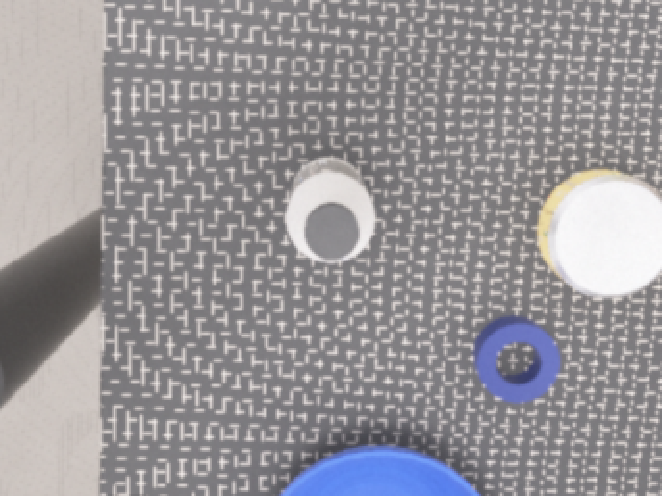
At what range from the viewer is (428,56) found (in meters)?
0.54

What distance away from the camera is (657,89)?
547 millimetres

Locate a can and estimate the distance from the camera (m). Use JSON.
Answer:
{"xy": [607, 233], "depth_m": 0.533}

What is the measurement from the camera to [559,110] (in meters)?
0.55

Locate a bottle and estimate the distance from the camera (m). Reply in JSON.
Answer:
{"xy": [330, 210], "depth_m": 0.423}

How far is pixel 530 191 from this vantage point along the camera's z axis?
562mm

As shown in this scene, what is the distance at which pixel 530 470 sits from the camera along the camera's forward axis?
608mm

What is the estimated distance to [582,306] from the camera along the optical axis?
58.1 centimetres

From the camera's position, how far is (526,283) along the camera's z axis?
1.891 ft
